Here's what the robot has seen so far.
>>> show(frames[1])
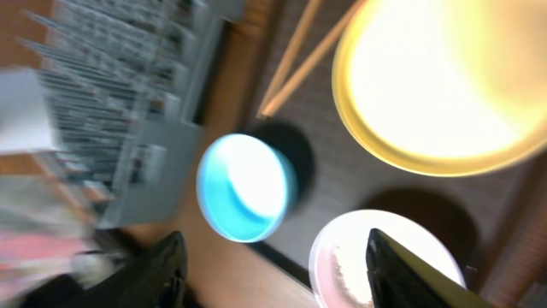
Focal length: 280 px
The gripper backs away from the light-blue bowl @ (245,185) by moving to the right.
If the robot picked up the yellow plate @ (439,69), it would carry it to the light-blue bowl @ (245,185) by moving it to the left in the frame.
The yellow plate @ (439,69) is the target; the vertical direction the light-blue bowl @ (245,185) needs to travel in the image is up.
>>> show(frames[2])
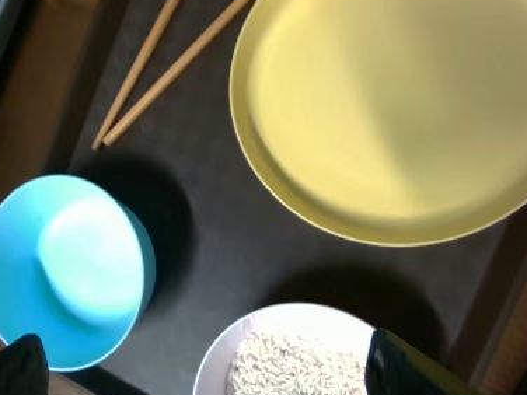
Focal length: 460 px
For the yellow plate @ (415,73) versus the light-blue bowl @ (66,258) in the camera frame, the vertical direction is up.
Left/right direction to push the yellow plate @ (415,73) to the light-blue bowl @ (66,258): left.
